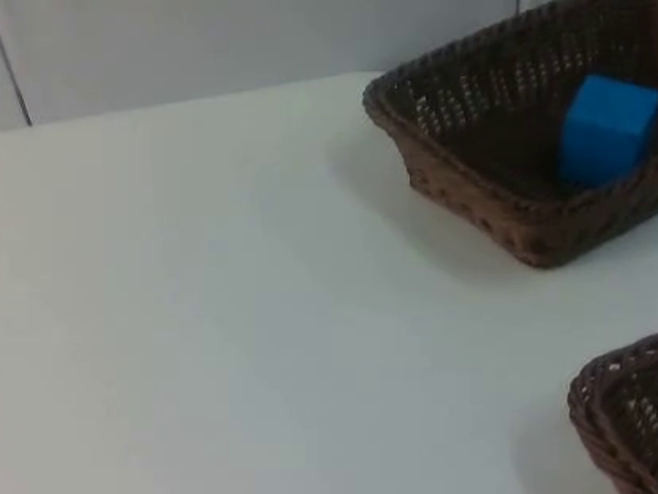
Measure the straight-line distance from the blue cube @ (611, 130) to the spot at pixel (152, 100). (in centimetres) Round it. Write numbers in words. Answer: Thirty-six centimetres.
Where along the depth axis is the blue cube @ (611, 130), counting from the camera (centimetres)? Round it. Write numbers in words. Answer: Sixty centimetres.
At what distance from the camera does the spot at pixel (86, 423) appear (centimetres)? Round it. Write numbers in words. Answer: Fifty-four centimetres.
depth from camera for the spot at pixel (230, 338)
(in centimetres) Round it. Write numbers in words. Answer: Fifty-eight centimetres.
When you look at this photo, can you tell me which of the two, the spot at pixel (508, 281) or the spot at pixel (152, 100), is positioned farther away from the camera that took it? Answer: The spot at pixel (152, 100).
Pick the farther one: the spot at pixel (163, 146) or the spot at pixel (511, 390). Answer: The spot at pixel (163, 146).
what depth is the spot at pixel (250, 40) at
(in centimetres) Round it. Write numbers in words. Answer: Seventy-six centimetres.
